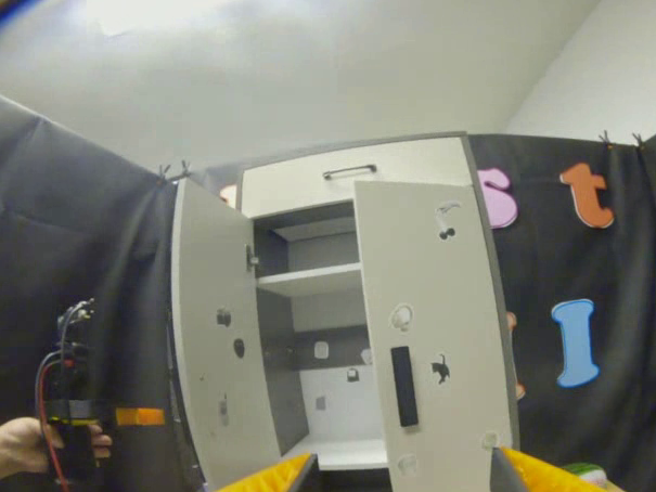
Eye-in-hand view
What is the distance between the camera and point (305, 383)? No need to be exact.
Roughly 90 cm.

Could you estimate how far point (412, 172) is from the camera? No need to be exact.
I'd say 73 cm.

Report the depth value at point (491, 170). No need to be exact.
Roughly 106 cm.

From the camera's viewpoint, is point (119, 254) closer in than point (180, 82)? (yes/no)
yes

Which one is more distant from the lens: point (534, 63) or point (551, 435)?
Point (534, 63) sits farther back.

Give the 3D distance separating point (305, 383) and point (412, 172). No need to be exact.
About 68 cm.

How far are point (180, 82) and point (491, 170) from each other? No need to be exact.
Estimated: 209 cm.

